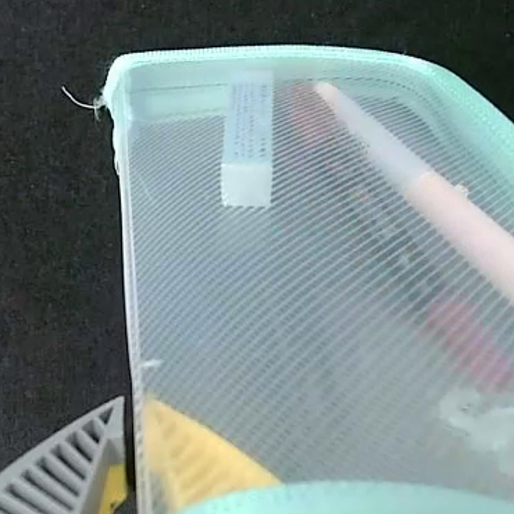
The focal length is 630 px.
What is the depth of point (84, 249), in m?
0.261
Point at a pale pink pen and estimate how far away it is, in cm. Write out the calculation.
Pixel: (473, 257)
Opposite edges: (449, 242), (480, 208)
Apparent size = sqrt((480 - 449)**2 + (242 - 208)**2) = 46 px
Actual size ~ 1.4 cm
Distance from the camera = focal length * actual size / apparent size = 630 * 1.4 / 46 = 19.2 cm
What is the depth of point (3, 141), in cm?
25.8
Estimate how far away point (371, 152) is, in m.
0.221
